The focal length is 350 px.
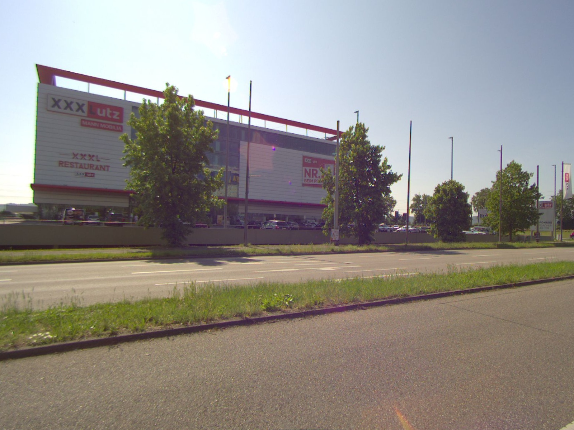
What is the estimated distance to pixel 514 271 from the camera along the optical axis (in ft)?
30.4

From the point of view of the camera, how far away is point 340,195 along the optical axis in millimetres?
31501

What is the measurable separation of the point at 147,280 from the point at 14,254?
9.79m

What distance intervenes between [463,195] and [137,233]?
31282 mm

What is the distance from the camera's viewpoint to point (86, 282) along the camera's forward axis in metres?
8.98

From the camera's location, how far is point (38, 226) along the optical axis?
2411cm

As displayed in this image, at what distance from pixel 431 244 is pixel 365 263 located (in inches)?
634

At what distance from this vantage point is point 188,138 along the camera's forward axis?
25.3m

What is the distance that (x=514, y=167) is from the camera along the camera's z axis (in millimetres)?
43090

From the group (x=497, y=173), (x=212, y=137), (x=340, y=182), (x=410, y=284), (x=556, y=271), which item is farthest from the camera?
(x=497, y=173)

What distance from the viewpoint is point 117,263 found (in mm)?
13688

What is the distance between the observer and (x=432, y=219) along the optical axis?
38479 millimetres

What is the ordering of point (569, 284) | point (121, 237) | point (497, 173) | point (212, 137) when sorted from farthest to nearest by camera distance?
point (497, 173)
point (121, 237)
point (212, 137)
point (569, 284)

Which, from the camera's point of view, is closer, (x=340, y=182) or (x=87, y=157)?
(x=340, y=182)

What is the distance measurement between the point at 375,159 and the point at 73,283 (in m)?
25.0

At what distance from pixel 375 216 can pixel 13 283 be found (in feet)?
80.3

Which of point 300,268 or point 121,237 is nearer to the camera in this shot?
point 300,268

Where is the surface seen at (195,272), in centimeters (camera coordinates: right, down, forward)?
(-279, 169, 1101)

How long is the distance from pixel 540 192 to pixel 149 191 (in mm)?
44044

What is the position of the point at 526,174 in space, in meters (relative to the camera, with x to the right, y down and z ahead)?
(30.74, -5.04, 43.63)

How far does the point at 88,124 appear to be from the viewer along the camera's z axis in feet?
236

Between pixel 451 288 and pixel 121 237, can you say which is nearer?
pixel 451 288

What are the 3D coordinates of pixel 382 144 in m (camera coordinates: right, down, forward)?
(8.36, -5.93, 30.49)
